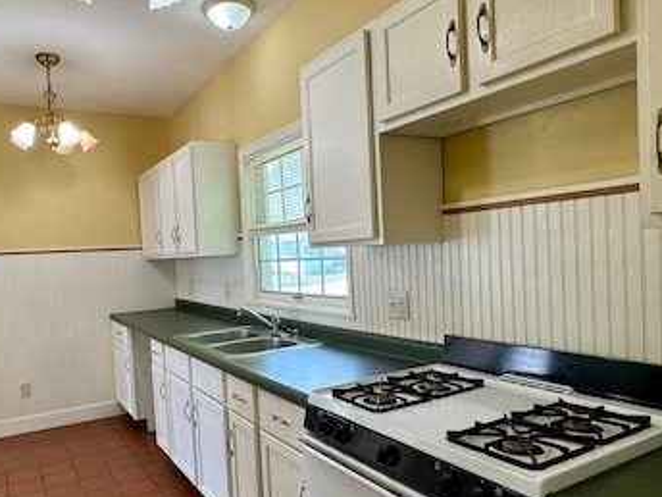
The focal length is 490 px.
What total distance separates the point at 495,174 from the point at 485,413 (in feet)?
2.61

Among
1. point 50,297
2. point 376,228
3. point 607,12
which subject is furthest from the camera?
point 50,297

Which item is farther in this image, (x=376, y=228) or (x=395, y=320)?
(x=395, y=320)

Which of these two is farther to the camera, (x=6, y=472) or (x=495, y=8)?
(x=6, y=472)

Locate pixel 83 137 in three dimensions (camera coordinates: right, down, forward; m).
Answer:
(-1.65, -0.73, 3.08)

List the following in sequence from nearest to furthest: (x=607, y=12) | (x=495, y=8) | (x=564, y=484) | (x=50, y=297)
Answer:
(x=564, y=484) < (x=607, y=12) < (x=495, y=8) < (x=50, y=297)

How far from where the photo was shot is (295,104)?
2639 mm

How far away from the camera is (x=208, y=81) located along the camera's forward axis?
3525mm

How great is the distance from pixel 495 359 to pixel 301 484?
2.54 feet

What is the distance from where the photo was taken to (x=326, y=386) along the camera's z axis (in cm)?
165

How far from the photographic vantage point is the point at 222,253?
10.5ft

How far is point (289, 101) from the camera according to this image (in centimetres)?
268

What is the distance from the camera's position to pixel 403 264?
2.09 meters

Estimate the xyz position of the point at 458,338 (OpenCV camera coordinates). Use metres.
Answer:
(0.44, 0.33, 1.86)

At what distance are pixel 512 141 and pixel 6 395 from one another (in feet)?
12.7

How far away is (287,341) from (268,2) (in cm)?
176

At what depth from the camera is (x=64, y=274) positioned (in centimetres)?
377

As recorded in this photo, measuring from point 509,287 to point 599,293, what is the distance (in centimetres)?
27

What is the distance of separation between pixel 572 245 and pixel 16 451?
366 centimetres

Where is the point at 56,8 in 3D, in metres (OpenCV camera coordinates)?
(-1.36, -1.17, 2.30)

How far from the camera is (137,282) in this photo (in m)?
4.13

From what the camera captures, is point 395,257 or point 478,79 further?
point 395,257

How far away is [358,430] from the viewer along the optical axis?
132 centimetres
